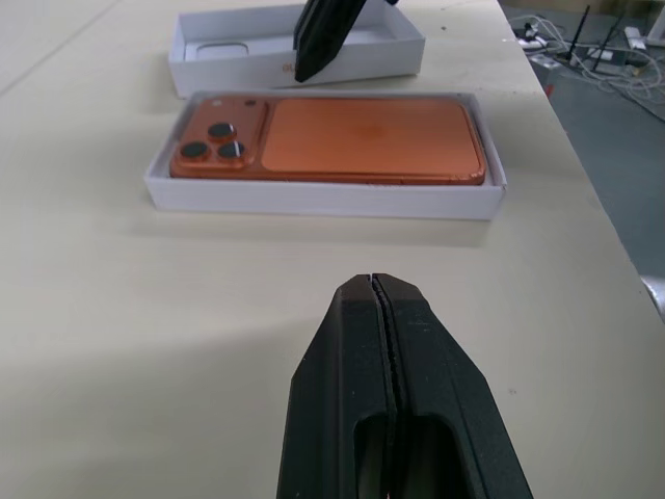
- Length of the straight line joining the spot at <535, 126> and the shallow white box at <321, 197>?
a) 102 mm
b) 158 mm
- b
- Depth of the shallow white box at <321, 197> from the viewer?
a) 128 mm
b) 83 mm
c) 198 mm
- c
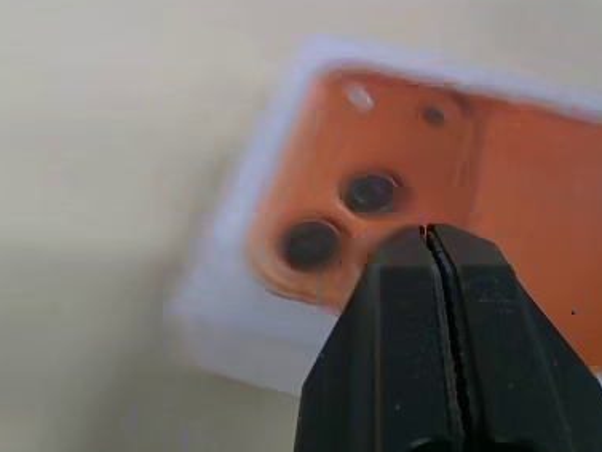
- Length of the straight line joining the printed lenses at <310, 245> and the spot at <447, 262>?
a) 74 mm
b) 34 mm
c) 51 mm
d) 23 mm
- c
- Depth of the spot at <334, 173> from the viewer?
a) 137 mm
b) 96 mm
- a
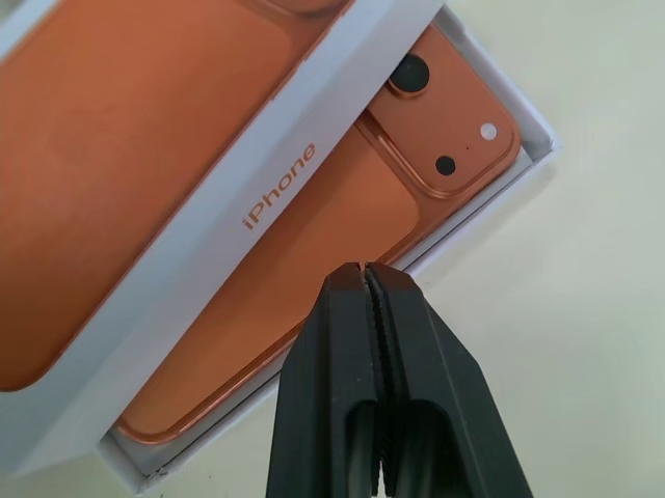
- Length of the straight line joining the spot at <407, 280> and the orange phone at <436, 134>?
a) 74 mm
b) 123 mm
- a
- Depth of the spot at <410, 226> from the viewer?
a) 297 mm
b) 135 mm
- b
